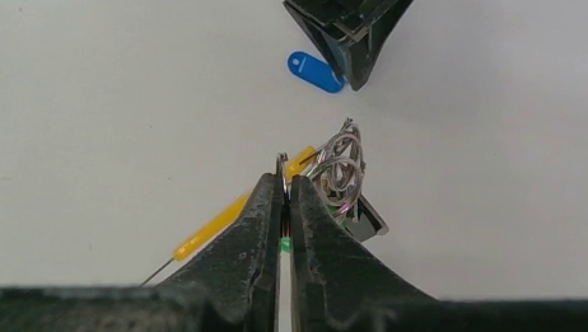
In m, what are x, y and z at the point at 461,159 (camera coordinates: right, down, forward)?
(0.138, -0.006, 0.452)

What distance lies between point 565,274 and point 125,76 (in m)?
0.375

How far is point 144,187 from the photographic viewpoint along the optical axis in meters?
0.346

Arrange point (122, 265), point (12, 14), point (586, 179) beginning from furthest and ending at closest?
point (586, 179), point (12, 14), point (122, 265)

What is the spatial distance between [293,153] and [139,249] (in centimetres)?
12.6

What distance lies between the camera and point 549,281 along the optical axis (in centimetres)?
44.0

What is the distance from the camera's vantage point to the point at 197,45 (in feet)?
1.300

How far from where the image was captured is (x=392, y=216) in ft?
1.334

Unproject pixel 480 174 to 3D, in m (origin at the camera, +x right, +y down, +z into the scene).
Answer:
(0.153, 0.007, 0.453)

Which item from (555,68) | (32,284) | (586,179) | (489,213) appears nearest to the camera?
(32,284)

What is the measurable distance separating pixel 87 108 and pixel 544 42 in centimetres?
44.5

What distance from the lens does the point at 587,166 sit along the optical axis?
1.658 feet

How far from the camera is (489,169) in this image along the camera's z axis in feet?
1.507

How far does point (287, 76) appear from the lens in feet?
1.365

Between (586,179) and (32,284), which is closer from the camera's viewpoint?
(32,284)

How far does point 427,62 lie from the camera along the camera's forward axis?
0.476 meters

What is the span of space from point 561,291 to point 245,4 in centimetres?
34.0

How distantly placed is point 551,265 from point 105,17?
394 millimetres

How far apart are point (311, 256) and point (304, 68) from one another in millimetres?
339

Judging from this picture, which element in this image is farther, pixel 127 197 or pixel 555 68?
pixel 555 68

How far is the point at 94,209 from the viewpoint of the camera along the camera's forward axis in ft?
1.084

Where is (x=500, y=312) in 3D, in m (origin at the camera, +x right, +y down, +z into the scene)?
(0.013, 0.009, 0.034)

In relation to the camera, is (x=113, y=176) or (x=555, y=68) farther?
(x=555, y=68)
